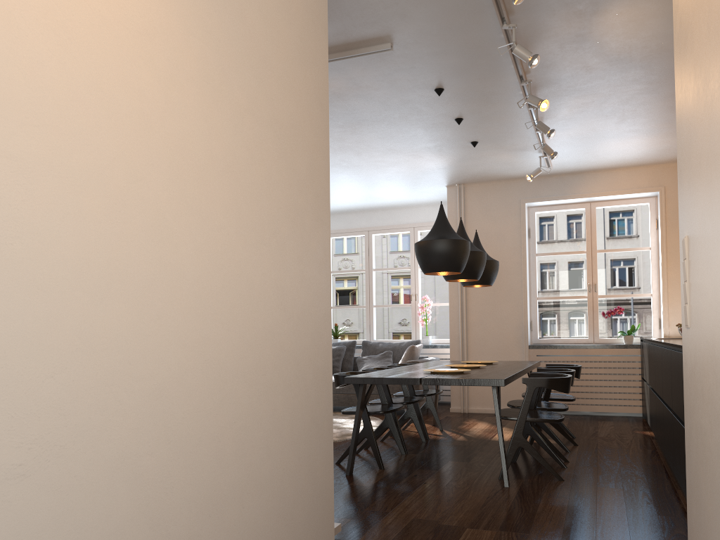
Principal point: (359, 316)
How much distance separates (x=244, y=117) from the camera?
6.71 feet

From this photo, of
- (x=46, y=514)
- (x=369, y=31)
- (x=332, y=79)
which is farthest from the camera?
(x=332, y=79)

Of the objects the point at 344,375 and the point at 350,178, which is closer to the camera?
the point at 344,375

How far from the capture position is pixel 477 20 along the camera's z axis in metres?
3.62

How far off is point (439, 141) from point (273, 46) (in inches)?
153

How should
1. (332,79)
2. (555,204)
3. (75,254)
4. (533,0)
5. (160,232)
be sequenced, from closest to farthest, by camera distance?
(75,254) → (160,232) → (533,0) → (332,79) → (555,204)

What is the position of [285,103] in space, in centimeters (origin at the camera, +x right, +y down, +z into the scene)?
(-28, -80, 232)

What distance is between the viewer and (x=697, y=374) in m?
1.85

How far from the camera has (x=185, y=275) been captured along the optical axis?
1.73 meters

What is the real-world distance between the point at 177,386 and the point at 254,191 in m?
0.75

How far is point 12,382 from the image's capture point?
1.22 metres

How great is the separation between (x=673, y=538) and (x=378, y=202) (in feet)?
21.0

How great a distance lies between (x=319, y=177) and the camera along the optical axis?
2591 millimetres

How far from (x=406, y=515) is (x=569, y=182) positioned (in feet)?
16.8

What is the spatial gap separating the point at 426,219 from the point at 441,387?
2367 millimetres

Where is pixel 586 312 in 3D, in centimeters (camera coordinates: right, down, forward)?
(1999, -37, 5481)

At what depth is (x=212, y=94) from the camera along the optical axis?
188 cm

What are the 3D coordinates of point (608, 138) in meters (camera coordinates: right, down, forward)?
(2.36, -1.69, 5.89)

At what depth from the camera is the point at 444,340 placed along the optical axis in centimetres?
862

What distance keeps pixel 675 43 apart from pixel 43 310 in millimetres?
2179

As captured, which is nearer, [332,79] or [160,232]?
[160,232]

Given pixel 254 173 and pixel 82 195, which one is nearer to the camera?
pixel 82 195

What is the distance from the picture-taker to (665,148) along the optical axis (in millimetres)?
6217
